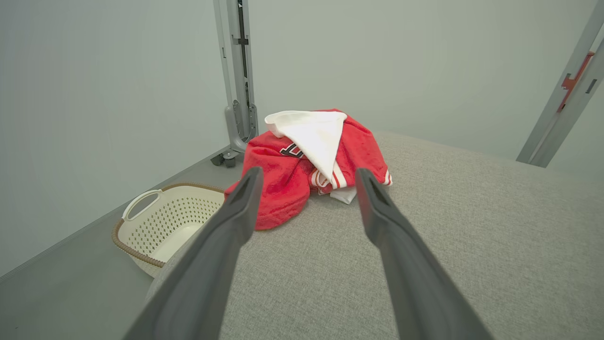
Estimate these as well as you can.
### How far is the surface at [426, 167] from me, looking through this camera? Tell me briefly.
Close to 37.3 cm.

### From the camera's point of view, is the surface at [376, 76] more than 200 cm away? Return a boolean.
False

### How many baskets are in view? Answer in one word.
One

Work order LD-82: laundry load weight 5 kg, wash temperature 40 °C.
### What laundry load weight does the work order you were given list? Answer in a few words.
5 kg

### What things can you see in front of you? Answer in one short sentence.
I can see some red and white fabric items, a cream basket, a grey textured surface, pale walls and metal frame posts.

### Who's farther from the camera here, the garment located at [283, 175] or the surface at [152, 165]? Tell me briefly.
The surface at [152, 165] is more distant.

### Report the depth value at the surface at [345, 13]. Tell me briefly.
Depth: 69.5 cm.

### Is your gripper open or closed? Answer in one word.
Open

